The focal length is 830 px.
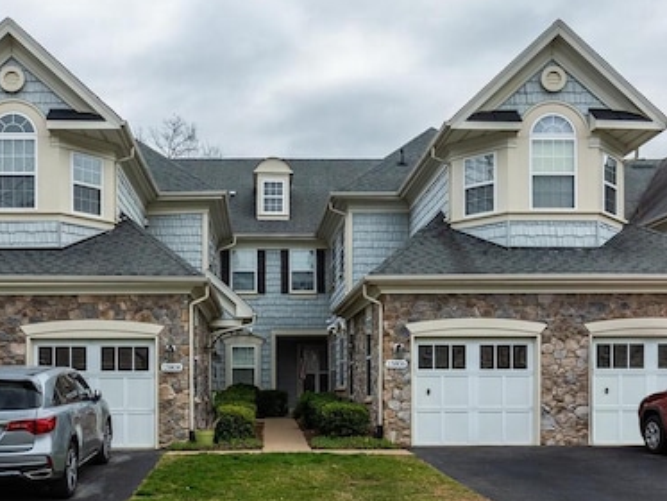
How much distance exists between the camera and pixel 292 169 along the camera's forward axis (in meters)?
31.5

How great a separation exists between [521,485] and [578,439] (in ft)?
17.3

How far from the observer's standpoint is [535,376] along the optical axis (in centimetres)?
1607

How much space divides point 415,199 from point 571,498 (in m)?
12.9

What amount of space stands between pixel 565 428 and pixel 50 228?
35.8 feet

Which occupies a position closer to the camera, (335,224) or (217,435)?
(217,435)

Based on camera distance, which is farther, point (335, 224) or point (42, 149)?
point (335, 224)

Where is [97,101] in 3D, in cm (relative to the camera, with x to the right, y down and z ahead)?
(-476, -301, 1662)

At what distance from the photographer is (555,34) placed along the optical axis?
17316 mm

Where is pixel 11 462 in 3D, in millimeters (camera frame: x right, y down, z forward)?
(-3639, 2394, 9116)

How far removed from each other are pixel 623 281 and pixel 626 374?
1845 mm

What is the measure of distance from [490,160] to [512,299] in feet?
10.9

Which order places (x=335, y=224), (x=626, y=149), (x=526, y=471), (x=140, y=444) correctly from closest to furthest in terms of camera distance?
1. (x=526, y=471)
2. (x=140, y=444)
3. (x=626, y=149)
4. (x=335, y=224)

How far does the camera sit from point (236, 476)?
1149 cm

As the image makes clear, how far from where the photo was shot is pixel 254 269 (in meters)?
27.7

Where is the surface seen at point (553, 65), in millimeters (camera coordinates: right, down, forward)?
(4569, -3847, 17673)

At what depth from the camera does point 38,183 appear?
1653 cm

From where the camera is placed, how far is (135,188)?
789 inches

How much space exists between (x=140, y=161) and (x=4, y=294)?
4887 millimetres

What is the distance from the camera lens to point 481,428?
15961mm

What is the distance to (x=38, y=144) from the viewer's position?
16591 mm

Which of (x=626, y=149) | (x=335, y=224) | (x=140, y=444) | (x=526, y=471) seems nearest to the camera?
(x=526, y=471)

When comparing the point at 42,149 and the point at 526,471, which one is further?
the point at 42,149
